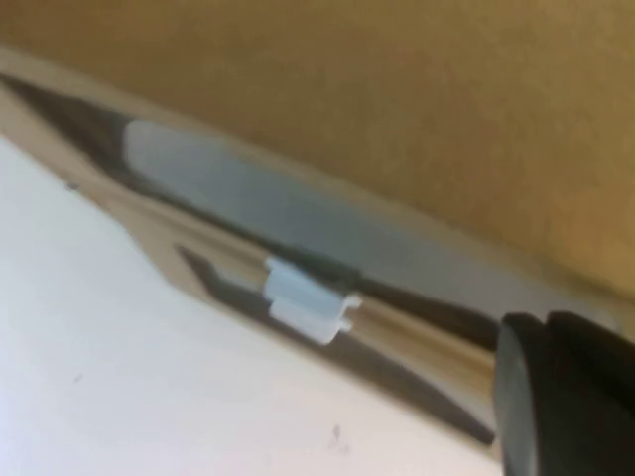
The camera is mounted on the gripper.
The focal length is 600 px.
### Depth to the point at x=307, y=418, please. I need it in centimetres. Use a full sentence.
The point at x=307, y=418 has a depth from the camera of 38.2 cm.

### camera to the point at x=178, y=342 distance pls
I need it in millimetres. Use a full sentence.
The distance from the camera to the point at x=178, y=342 is 423 mm.

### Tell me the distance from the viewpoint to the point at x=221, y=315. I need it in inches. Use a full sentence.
The point at x=221, y=315 is at a depth of 16.7 in.

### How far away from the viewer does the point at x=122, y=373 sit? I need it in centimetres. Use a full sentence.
The camera sees the point at x=122, y=373 at a depth of 42.5 cm.

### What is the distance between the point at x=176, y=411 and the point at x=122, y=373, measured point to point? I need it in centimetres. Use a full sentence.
The point at x=122, y=373 lies at a distance from the point at x=176, y=411 of about 5.1 cm.

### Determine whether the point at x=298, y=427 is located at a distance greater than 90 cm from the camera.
no

